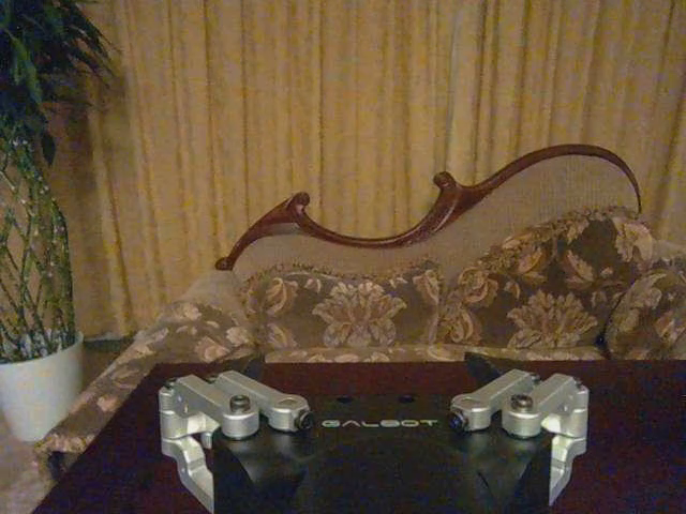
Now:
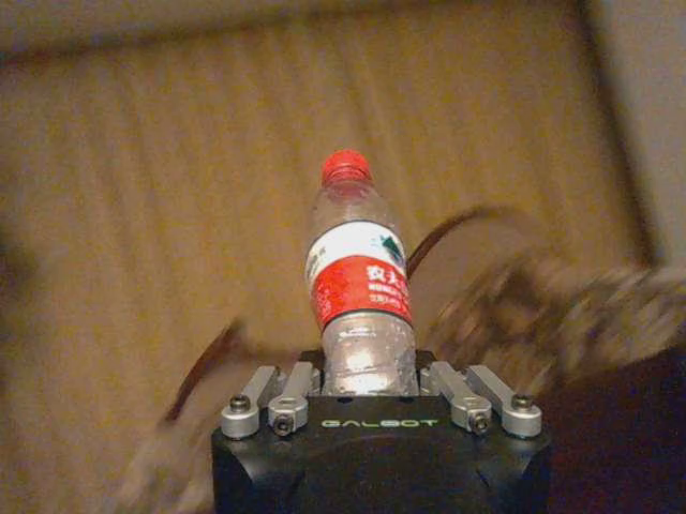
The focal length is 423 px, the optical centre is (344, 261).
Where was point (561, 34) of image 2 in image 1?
out of view
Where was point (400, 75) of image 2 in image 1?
out of view
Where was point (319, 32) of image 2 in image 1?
out of view
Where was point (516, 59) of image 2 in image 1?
out of view
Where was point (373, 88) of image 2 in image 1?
out of view
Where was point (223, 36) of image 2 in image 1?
out of view
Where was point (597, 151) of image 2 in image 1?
out of view
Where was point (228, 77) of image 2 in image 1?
out of view
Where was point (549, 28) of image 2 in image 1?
out of view
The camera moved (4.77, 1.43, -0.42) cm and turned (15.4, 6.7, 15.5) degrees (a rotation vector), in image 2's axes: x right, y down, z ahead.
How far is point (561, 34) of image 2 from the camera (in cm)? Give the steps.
Same point in image 1: out of view, so can't triangulate
Depth by eye ~ 190.3 cm
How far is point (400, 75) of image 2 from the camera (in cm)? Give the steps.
Same point in image 1: out of view, so can't triangulate
Depth by eye ~ 175.2 cm
